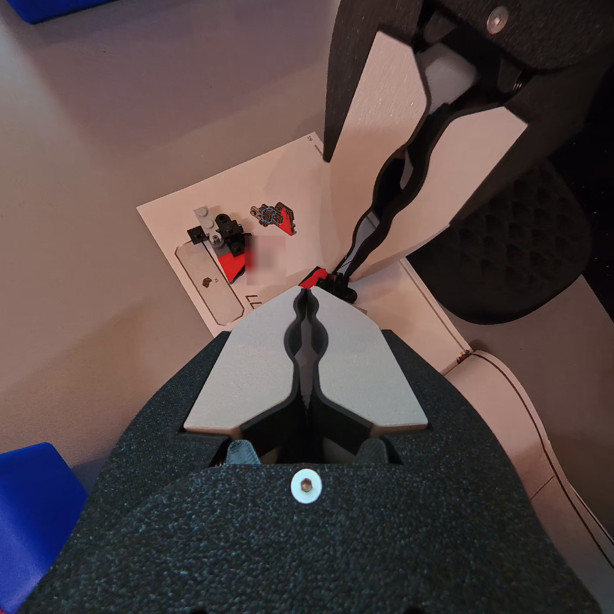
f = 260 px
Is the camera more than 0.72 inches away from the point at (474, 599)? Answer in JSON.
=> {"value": true}
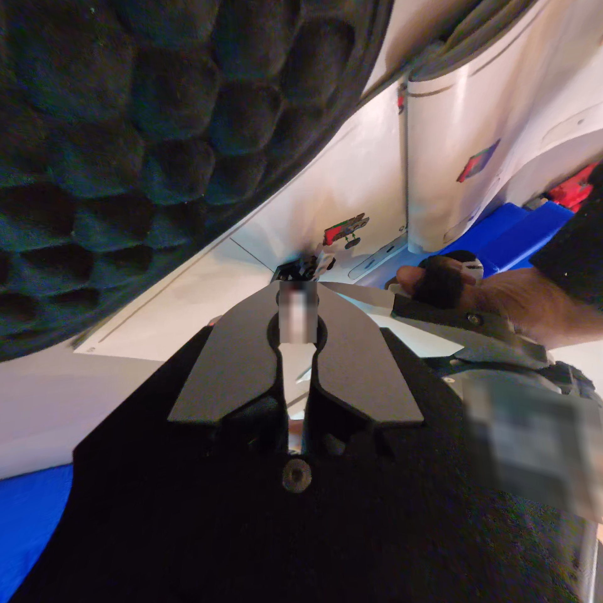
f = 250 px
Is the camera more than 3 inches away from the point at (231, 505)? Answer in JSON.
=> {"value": false}
